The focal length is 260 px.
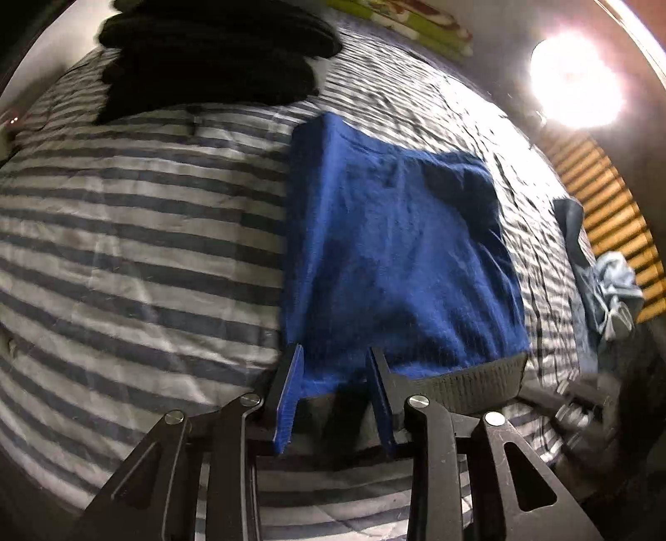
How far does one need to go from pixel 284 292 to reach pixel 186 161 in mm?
139

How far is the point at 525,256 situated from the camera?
29.1 cm

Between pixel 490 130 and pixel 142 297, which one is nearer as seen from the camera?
pixel 142 297

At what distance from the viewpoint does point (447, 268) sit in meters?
0.195

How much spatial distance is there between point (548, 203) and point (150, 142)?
0.728m

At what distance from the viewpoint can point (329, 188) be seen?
0.599 feet

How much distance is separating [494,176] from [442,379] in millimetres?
366

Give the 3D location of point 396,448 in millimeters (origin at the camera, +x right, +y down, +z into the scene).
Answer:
(19, 54, 63)

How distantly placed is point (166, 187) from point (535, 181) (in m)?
0.700

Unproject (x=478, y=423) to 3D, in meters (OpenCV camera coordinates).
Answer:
(0.048, 0.050, 0.064)

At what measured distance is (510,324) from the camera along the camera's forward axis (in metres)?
0.191

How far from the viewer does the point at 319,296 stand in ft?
0.512

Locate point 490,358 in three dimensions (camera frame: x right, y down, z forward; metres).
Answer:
(0.126, 0.069, 0.169)

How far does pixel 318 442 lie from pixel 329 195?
0.162m

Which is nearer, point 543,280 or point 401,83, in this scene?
point 543,280

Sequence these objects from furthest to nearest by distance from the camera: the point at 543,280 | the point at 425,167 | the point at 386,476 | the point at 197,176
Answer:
the point at 543,280, the point at 425,167, the point at 197,176, the point at 386,476

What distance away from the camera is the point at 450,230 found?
0.214 meters

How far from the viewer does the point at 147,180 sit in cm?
15.5

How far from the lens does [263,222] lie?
175 millimetres

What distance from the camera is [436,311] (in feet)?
0.568

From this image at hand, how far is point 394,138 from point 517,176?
0.324 meters

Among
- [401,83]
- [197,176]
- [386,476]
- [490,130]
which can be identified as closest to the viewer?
[386,476]
